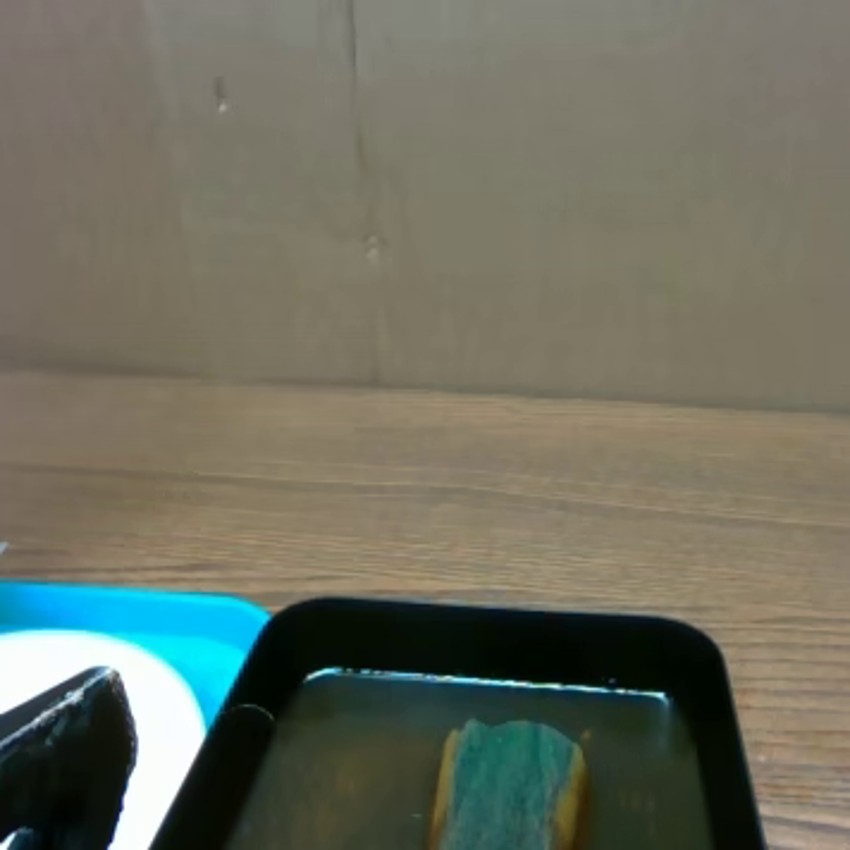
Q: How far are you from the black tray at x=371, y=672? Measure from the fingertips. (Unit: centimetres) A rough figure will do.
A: Around 26 centimetres
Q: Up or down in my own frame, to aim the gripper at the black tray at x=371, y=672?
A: Down
